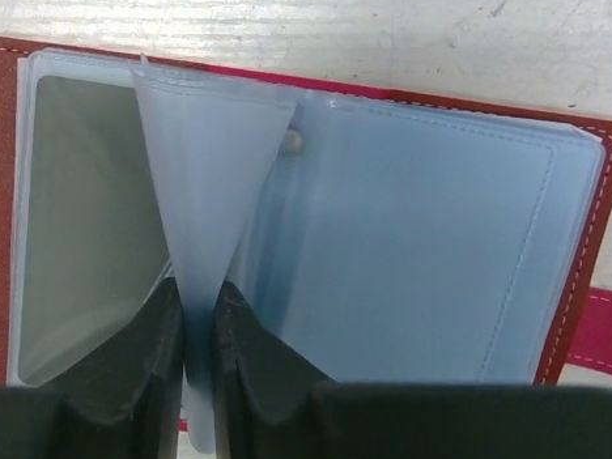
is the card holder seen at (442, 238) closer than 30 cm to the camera Yep.
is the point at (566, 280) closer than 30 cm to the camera Yep.
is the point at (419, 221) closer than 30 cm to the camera Yep.
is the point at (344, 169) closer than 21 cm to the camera Yep.
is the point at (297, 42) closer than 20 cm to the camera Yep.
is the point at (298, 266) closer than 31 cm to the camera Yep.
